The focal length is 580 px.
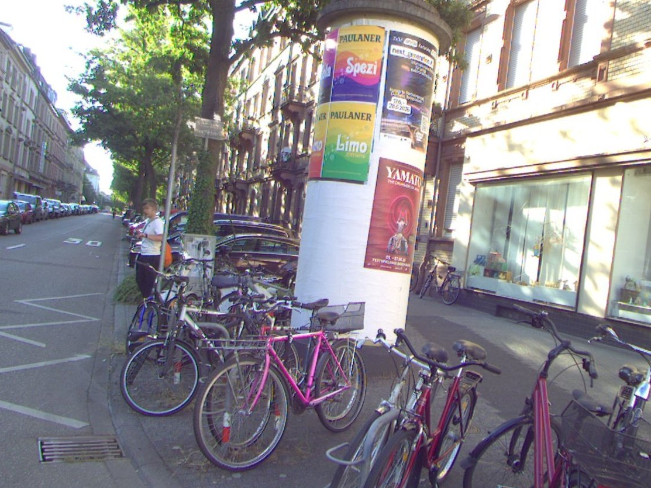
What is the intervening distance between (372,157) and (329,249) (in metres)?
1.10

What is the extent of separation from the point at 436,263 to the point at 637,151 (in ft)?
25.2

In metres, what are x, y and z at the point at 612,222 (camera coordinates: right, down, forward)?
(5.35, -0.39, 10.32)

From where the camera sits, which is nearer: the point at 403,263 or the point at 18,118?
the point at 403,263

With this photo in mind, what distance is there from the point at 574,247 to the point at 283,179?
21707mm

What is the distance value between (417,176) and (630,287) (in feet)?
19.5

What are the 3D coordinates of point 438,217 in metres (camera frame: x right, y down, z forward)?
(3.39, -0.77, 16.92)

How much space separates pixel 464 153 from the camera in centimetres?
1590

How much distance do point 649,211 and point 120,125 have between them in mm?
27685

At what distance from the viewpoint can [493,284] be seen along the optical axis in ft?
44.6

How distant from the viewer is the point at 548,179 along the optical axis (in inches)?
509

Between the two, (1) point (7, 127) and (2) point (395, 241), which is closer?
(2) point (395, 241)

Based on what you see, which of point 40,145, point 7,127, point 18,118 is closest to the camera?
point 7,127

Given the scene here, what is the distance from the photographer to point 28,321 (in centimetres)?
823

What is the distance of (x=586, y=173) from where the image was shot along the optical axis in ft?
36.3

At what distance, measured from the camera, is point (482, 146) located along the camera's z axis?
48.4ft

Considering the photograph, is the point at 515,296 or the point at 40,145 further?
the point at 40,145

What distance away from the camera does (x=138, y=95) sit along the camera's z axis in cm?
2217

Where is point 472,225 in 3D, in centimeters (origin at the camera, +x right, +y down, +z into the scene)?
(385, -46, 1476)

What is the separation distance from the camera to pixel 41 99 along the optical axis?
80510 millimetres

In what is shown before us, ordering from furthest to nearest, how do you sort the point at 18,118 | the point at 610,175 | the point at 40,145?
the point at 40,145
the point at 18,118
the point at 610,175

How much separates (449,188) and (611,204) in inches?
266

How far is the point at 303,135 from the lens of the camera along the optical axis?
31.9 meters
